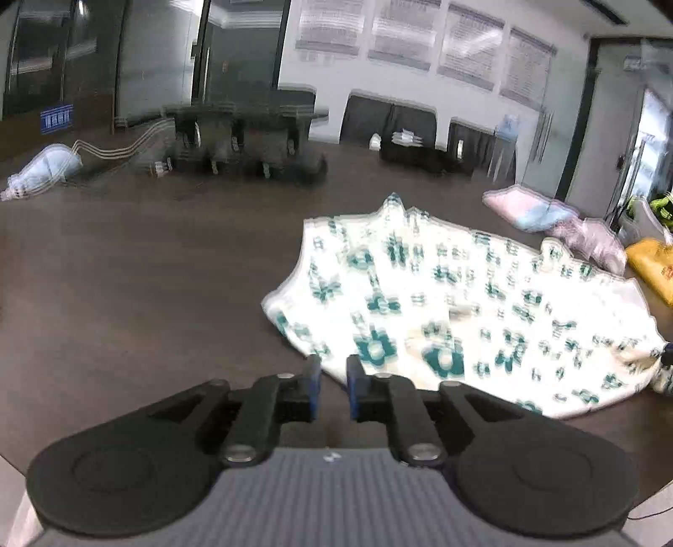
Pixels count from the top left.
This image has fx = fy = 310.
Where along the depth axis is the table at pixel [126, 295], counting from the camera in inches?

9.2 in

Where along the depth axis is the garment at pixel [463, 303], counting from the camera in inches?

11.2 in

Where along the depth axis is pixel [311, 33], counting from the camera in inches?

88.1 in

